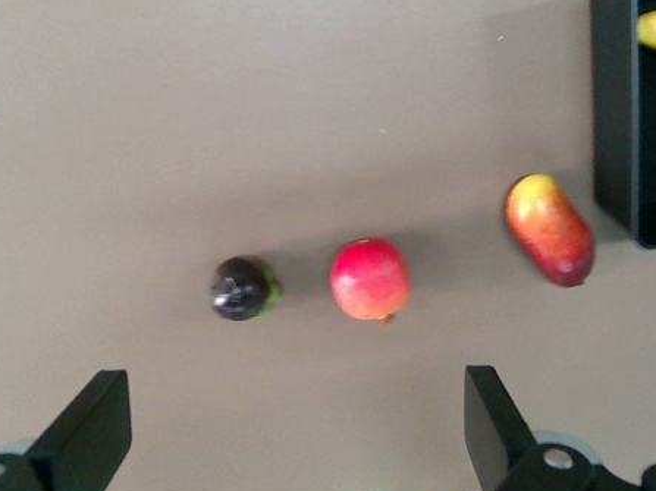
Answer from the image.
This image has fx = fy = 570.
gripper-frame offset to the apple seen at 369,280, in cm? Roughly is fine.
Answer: Right by 4 centimetres, down by 8 centimetres and forward by 37 centimetres
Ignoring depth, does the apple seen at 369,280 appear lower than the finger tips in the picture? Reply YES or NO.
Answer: NO
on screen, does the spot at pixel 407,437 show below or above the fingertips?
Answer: Below
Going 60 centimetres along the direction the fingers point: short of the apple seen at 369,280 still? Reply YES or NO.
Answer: NO
